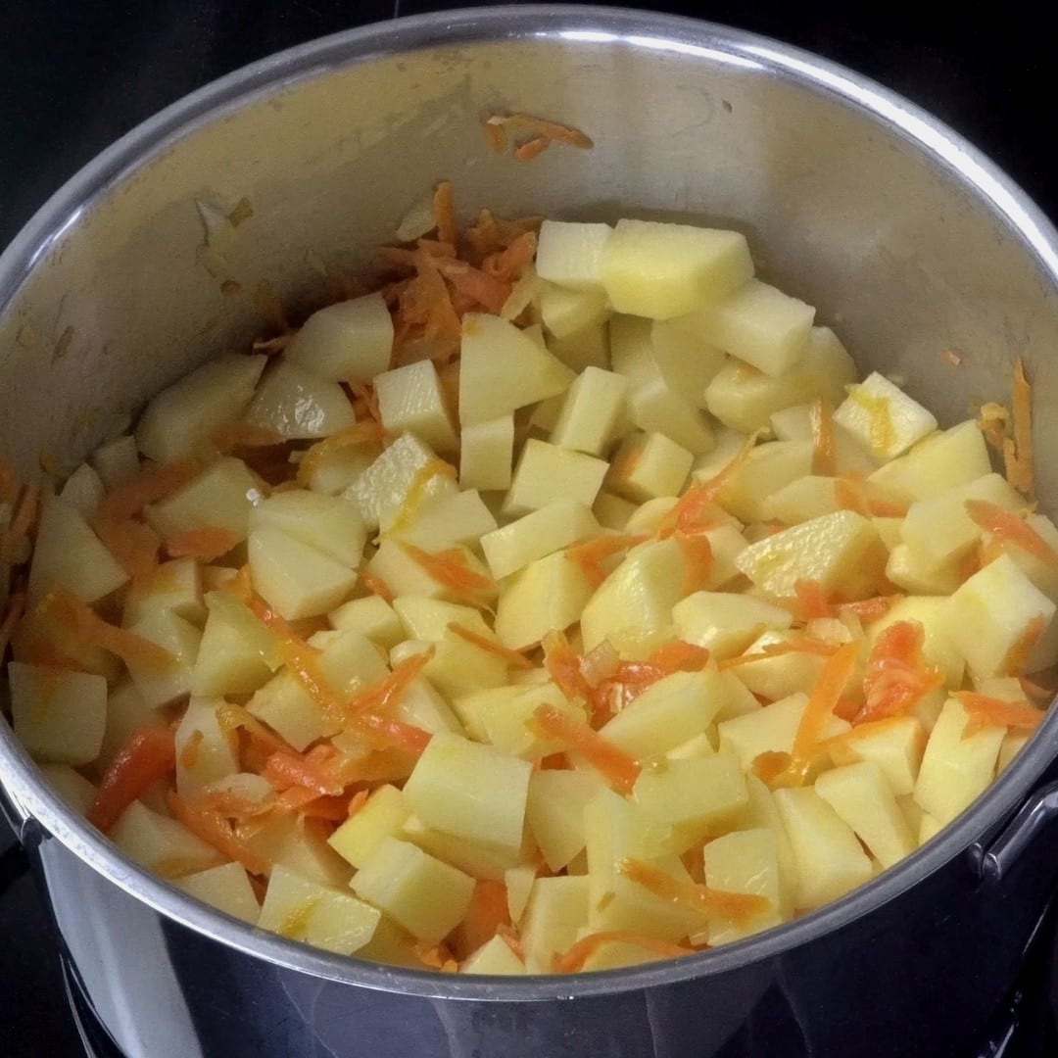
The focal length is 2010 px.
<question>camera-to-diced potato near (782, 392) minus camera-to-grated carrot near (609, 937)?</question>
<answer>90 millimeters</answer>
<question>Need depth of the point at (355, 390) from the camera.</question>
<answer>440 millimeters</answer>
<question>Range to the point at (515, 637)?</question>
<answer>406 millimeters</answer>
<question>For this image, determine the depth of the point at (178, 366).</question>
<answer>439 millimeters</answer>
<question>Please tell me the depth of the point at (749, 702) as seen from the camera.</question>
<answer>387 millimeters</answer>
